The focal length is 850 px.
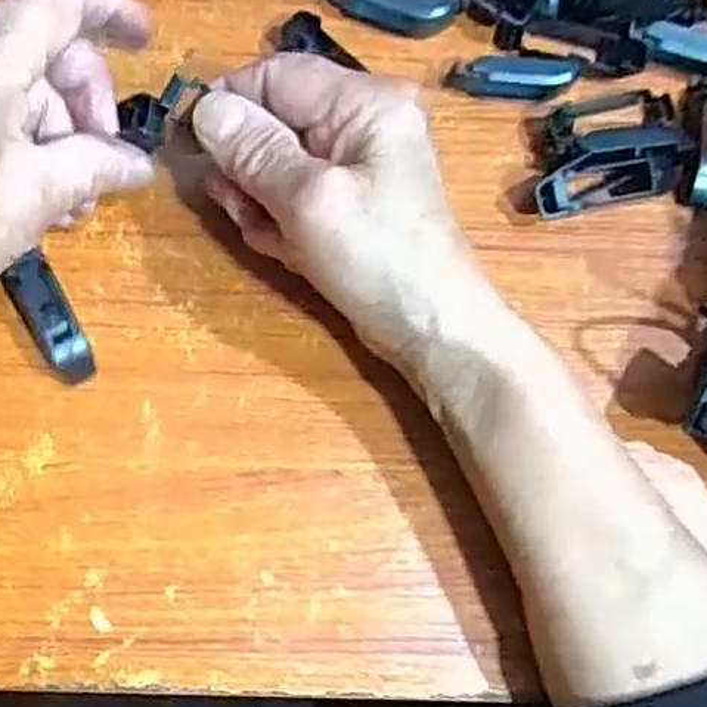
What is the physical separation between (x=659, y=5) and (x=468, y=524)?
0.771 ft

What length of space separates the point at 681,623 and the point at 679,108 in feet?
0.73

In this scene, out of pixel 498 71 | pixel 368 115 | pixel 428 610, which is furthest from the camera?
pixel 498 71

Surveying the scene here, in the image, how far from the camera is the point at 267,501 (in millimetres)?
323

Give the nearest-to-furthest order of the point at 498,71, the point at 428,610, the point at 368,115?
the point at 368,115
the point at 428,610
the point at 498,71

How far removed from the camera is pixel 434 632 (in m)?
0.33

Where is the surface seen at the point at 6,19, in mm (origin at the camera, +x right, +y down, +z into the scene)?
(-105, -100, 254)

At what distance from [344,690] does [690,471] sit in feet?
0.53

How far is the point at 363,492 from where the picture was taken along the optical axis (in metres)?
0.33

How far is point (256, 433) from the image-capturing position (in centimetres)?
32.9

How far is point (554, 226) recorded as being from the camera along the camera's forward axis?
385 millimetres

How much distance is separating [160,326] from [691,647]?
21.4 cm

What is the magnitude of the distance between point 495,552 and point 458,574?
1.6cm

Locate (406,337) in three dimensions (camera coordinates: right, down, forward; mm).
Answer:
(15, -4, 296)

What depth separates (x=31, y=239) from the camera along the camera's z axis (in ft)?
0.92

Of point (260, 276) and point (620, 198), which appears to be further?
point (620, 198)

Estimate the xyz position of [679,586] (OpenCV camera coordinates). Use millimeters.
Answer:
(102, 77, 296)

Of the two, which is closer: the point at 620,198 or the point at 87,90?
the point at 87,90

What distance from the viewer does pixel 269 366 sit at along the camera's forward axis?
33.8 cm

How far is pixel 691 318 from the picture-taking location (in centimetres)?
38.5

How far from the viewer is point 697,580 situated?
11.72 inches

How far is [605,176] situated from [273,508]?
0.20 m

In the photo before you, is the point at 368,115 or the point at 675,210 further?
the point at 675,210
